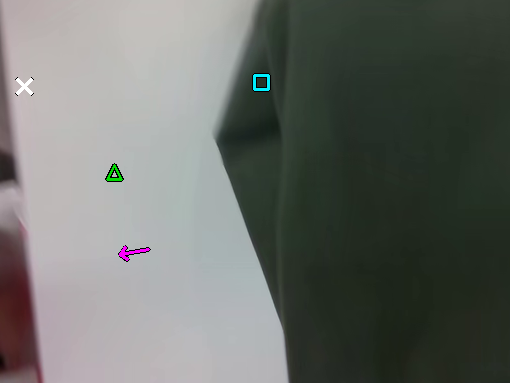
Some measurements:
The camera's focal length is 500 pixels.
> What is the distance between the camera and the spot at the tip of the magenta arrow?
10.6 inches
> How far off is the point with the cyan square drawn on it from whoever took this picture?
10.6 inches
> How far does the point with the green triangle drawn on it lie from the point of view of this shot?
10.9 inches
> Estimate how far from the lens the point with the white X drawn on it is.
11.5 inches
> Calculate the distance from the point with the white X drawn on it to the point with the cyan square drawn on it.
5.5 inches
